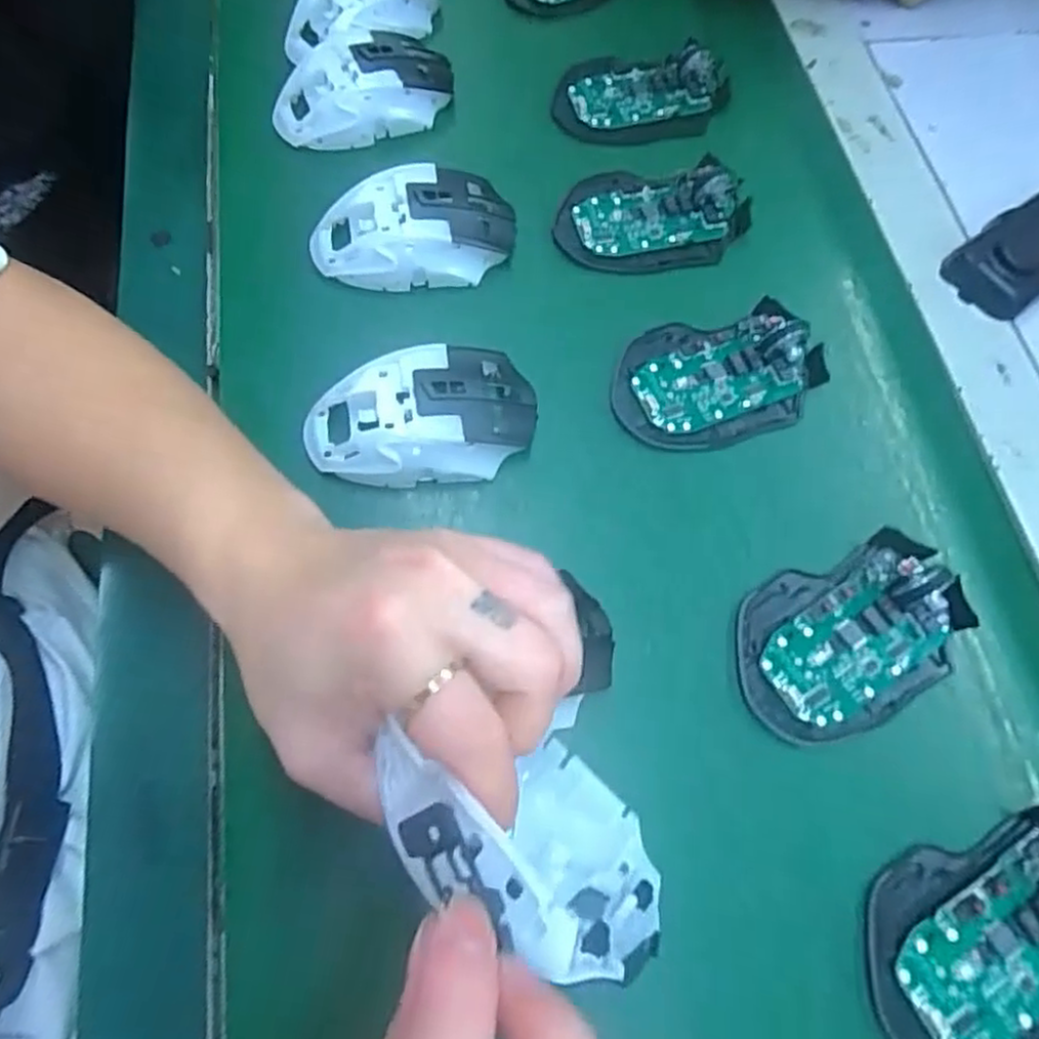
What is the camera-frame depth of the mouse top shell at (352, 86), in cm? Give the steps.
Opposite edges: (274, 104), (453, 82)
Physical size across the view ~ 11.5 cm
Size in the image = sqrt((453 - 274)**2 + (104 - 82)**2) = 180 px
Focal length ~ 740 px
Depth = focal length * physical size / size in the image = 740 * 11.5 / 180 = 47.3 cm
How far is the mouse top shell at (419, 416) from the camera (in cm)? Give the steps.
Opposite edges: (303, 425), (537, 407)
Physical size across the view ~ 11.9 cm
Size in the image = sqrt((537 - 303)**2 + (425 - 407)**2) = 235 px
Depth = focal length * physical size / size in the image = 740 * 11.9 / 235 = 37.5 cm
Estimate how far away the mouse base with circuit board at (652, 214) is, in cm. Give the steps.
Opposite edges: (553, 238), (750, 203)
Physical size across the view ~ 12.0 cm
Size in the image = sqrt((750 - 553)**2 + (238 - 203)**2) = 200 px
Depth = focal length * physical size / size in the image = 740 * 12.0 / 200 = 44.4 cm
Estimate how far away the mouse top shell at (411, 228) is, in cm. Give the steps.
Opposite edges: (309, 237), (515, 222)
Physical size across the view ~ 11.9 cm
Size in the image = sqrt((515 - 309)**2 + (237 - 222)**2) = 207 px
Depth = focal length * physical size / size in the image = 740 * 11.9 / 207 = 42.5 cm
